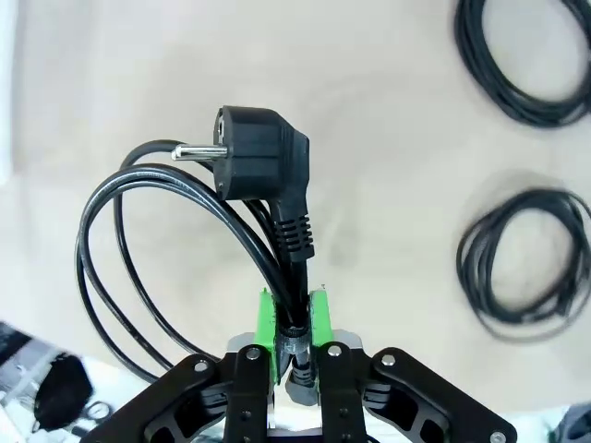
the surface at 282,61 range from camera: 0.234 meters.
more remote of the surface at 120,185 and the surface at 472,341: The surface at 472,341.
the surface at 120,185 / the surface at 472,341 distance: 0.327 meters.
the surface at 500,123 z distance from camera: 0.222 meters.
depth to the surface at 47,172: 0.300 meters.
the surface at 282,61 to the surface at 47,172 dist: 0.283 meters.
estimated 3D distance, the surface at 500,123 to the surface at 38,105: 0.453 meters.
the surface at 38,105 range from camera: 0.275 meters.
